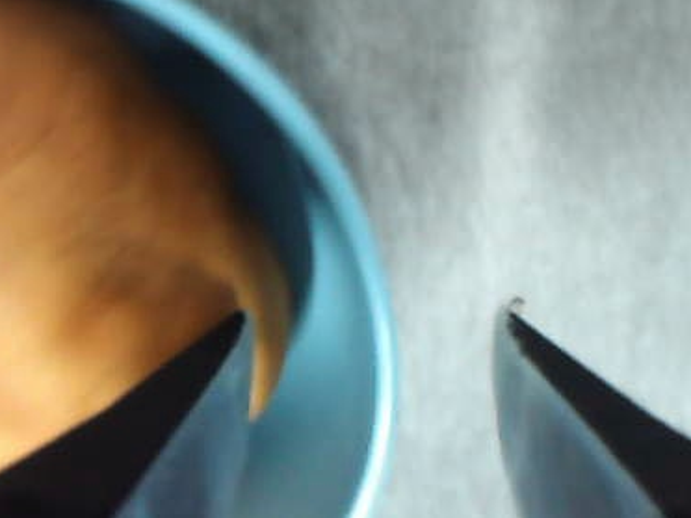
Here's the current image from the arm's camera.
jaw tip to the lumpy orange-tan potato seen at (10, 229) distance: 6 centimeters.
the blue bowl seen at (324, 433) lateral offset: Left by 1 centimeter.
